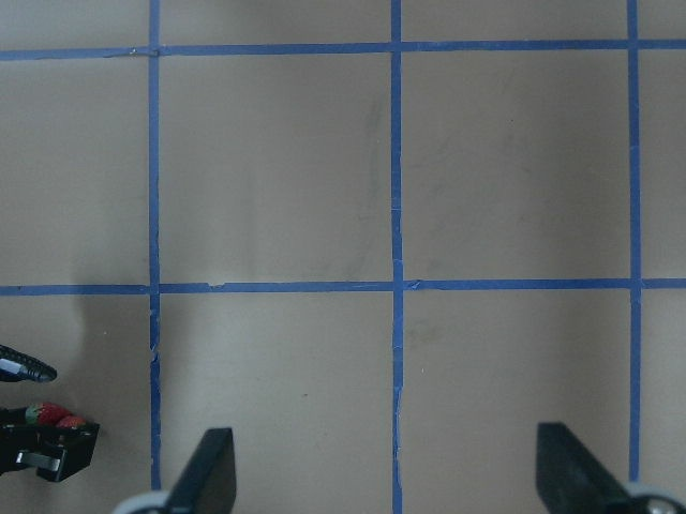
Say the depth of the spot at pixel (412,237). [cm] 49.2 centimeters
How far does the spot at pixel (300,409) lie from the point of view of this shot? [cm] 49.5 centimeters
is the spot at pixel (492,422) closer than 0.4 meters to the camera No
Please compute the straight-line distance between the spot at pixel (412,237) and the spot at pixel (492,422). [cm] 20.1 centimeters
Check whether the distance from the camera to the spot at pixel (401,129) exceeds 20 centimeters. Yes
